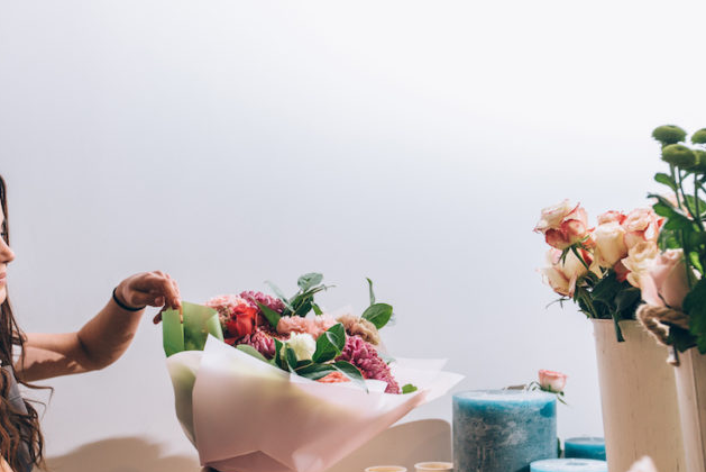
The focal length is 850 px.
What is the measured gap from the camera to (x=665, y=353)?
3.54ft

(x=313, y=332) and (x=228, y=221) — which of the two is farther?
(x=228, y=221)

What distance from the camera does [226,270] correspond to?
176 centimetres

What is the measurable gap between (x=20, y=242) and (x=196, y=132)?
1.39 ft

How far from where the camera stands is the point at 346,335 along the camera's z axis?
1292mm

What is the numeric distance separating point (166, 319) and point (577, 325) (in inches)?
38.1

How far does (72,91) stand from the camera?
174 centimetres

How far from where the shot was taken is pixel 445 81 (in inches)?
72.1

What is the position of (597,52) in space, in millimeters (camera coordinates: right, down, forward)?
(525, -394, 1858)

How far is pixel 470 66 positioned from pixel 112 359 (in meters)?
0.96

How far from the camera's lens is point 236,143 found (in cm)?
178

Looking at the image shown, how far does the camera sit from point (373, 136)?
5.93 feet

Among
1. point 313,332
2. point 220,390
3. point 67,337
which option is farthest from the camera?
point 67,337

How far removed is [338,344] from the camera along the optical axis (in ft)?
3.93

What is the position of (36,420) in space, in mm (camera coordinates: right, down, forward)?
(-537, 313, 1412)

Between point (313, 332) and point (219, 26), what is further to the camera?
point (219, 26)

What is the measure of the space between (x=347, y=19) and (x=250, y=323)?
803 millimetres

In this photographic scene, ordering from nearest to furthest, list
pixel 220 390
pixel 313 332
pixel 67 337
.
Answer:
1. pixel 220 390
2. pixel 313 332
3. pixel 67 337

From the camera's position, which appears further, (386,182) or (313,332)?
(386,182)

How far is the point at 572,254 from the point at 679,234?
354mm

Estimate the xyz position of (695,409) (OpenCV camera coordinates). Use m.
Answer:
(0.36, 0.18, 0.91)

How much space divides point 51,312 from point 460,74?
3.26 feet

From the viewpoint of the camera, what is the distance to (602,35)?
186 cm
